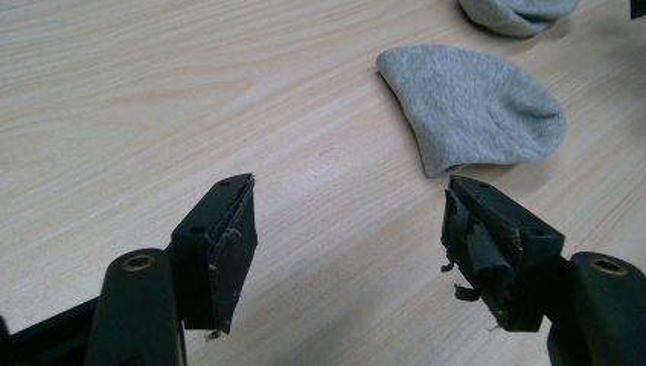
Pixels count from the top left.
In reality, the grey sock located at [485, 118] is 7.4 cm wide.
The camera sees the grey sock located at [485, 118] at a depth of 15.6 cm.
